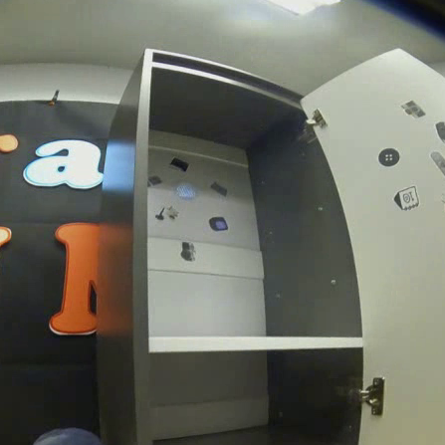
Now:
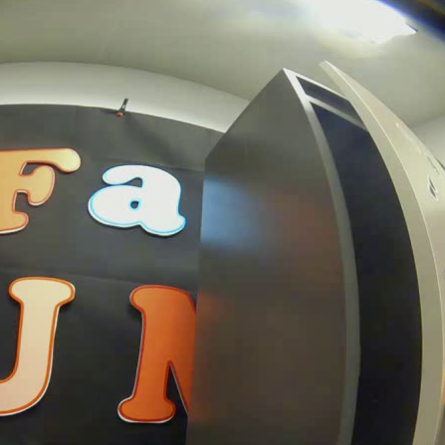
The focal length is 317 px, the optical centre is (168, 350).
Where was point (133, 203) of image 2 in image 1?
[60, 168]
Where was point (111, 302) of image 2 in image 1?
[41, 239]
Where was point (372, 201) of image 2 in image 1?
[262, 136]
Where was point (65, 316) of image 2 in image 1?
[4, 253]
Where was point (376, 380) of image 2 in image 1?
[279, 279]
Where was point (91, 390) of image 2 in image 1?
[26, 310]
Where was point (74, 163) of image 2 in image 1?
[12, 145]
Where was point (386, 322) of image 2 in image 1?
[280, 228]
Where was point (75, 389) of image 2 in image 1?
[13, 310]
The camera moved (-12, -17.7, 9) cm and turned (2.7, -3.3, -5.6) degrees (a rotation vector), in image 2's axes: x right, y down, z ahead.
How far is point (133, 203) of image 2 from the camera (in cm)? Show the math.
Same point in image 1: (60, 168)
Lens distortion: too large to triangulate
Depth ≈ 65.1 cm
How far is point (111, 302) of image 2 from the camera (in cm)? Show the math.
Same point in image 1: (41, 239)
Lens distortion: too large to triangulate
Depth ≈ 58.5 cm
